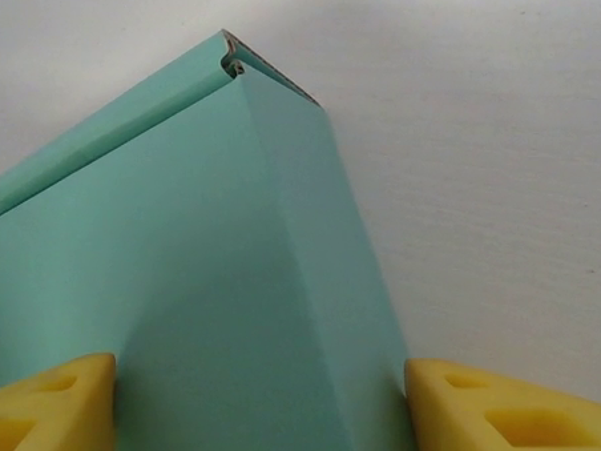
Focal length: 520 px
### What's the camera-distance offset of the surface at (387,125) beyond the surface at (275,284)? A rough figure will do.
approx. 0.03 m

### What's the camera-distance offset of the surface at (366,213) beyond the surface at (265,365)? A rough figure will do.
approx. 0.04 m

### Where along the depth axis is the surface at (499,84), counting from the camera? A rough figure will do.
approx. 0.10 m

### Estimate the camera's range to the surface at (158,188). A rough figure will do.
approx. 0.09 m

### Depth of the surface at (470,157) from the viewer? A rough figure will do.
approx. 0.10 m

